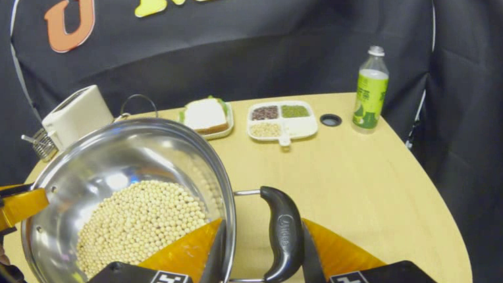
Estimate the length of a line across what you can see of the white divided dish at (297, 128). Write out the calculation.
Real size: about 16.3 cm
Edge pixels: (247, 126), (316, 121)
Size in pixels = sqrt((316 - 247)^2 + (126 - 121)^2) = 69 px
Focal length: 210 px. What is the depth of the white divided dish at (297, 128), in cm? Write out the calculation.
Distance from the camera = focal length * real size / size in pixels = 210 * 16.3 / 69 = 49.6 cm
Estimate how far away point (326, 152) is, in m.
0.411
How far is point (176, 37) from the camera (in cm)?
59.8
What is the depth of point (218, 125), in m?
0.483
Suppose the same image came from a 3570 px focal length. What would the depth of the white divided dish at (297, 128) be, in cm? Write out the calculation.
Distance from the camera = focal length * real size / size in pixels = 3570 * 16.3 / 69 = 843.3 cm
